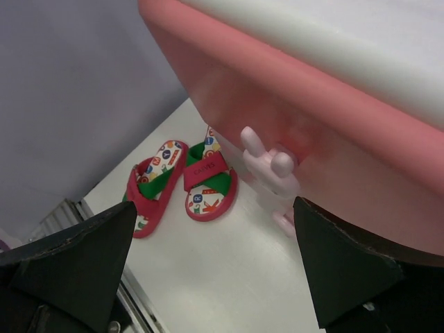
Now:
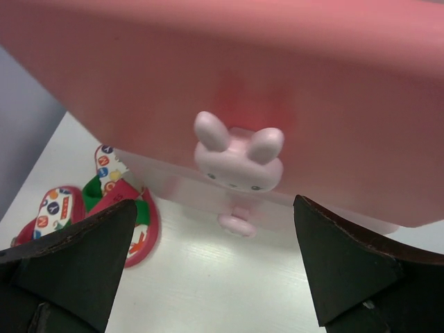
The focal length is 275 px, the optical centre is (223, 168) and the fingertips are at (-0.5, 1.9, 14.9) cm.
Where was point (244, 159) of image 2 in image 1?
[269, 168]
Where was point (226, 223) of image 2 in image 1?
[277, 220]
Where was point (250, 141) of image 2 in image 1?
[273, 157]
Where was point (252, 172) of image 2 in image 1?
[273, 180]
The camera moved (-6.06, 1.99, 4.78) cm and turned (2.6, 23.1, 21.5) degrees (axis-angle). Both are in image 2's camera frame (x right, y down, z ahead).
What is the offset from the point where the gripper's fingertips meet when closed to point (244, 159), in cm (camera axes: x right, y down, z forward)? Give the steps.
Same point in image 1: (269, 168)
Lens distortion: small
With the camera's turn undone = (269, 168) rotated by (-2.6, -23.1, -21.5) degrees = (158, 184)
Shift in x = 158 - 244 = -86 px
Pixels from centre = 158 - 223 = -65 px
Depth = (focal length × move right - pixels from centre × move ahead) / shift = (275 × (-6.06) - (-65) × 4.78) / (-86) = (-1666.5 - (-310.7)) / (-86) = -1355.8 / (-86) = 15.8 cm
Right of the camera = (x - centre x) × depth / focal length = (244 - 223) × 15.8 / 275 = 1.2 cm
Down from the camera = (y - centre y) × depth / focal length = (159 - 168) × 15.8 / 275 = -0.5 cm
Offset = (right, down, depth) - fingertips = (1.2, -0.5, 15.8) - (-0.5, 1.9, 14.9) = (1.7, -2.4, 0.9) cm
Between the fingers? no
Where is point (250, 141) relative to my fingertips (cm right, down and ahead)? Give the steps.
Same point in image 1: (273, 157)
Lens distortion: small
With the camera's turn undone = (273, 157) rotated by (-2.6, -23.1, -21.5) degrees = (158, 173)
Shift in x = 158 - 250 = -92 px
Pixels from centre = 158 - 223 = -65 px
Depth = (focal length × move right - pixels from centre × move ahead) / shift = (275 × (-6.06) - (-65) × 4.78) / (-92) = (-1666.5 - (-310.7)) / (-92) = -1355.8 / (-92) = 14.7 cm
Right of the camera = (x - centre x) × depth / focal length = (250 - 223) × 14.7 / 275 = 1.4 cm
Down from the camera = (y - centre y) × depth / focal length = (141 - 168) × 14.7 / 275 = -1.4 cm
Offset = (right, down, depth) - fingertips = (1.4, -1.4, 14.7) - (-0.5, 1.9, 14.9) = (1.9, -3.3, -0.2) cm
Between the fingers? no
